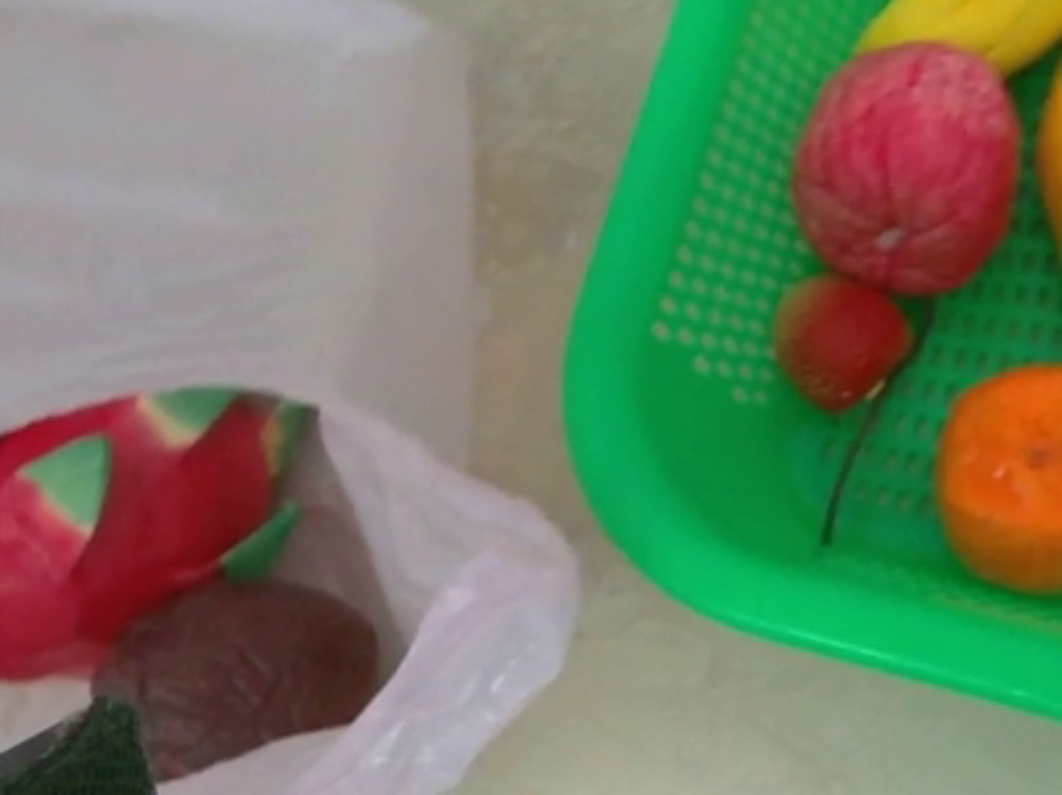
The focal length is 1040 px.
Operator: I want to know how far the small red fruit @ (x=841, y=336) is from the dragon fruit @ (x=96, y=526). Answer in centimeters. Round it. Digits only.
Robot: 22
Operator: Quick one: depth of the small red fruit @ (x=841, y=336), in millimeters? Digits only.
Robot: 303
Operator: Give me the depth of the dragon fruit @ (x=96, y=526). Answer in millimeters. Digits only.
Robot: 302
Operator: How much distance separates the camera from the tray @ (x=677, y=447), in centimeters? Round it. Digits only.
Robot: 27
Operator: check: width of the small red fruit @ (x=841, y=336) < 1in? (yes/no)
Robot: no
